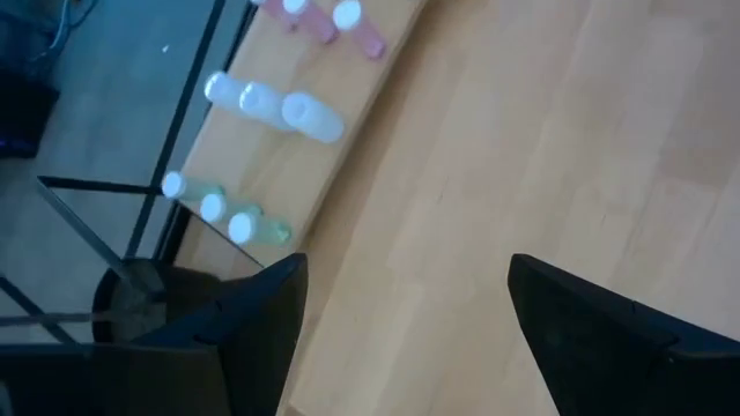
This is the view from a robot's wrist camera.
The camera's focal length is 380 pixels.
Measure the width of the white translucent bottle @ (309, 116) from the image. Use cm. 3.2 centimeters
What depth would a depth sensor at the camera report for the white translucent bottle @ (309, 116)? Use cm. 32.6 centimeters
